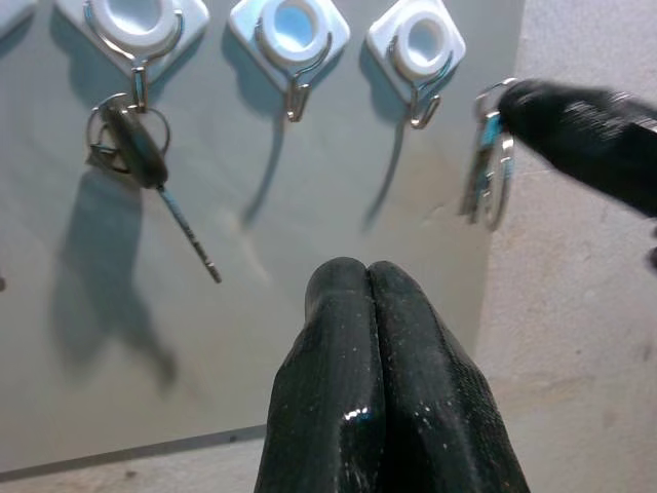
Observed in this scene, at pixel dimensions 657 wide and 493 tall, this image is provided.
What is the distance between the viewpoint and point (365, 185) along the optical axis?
204 mm

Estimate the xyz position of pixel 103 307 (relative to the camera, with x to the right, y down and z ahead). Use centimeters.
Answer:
(-9.5, 2.6, 17.3)

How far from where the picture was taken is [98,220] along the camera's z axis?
165mm

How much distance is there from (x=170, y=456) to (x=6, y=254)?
11.9cm

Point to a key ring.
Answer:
(489, 174)

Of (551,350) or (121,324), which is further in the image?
(551,350)

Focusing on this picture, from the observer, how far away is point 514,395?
0.942 ft

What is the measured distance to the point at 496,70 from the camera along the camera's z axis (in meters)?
0.215

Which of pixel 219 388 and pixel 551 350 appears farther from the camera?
pixel 551 350

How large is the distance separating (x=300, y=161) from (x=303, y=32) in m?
0.053

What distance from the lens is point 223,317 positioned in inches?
7.62

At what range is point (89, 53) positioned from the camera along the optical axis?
15.0 centimetres

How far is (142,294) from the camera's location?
178 mm

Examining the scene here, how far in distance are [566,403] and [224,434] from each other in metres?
0.250

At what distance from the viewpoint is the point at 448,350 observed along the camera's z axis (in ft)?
0.218

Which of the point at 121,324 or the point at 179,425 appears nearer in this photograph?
the point at 121,324

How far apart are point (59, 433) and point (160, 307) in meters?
0.070

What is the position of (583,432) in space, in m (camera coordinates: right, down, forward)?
(0.198, 0.147, 0.328)
